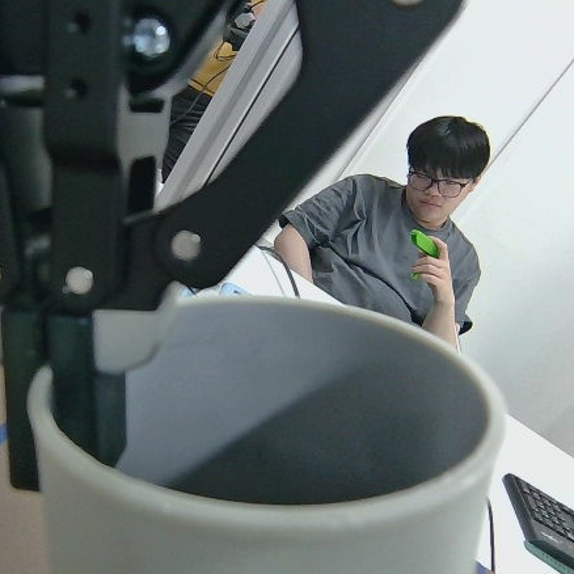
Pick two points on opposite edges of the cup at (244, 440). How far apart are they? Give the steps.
Physical span ≈ 7.5 cm
Opposite edges: (36, 440), (501, 440)
Span in the image = 501 - 36 = 465 px
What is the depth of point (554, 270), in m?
2.249
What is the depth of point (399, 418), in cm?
13.0
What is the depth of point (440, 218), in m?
1.612
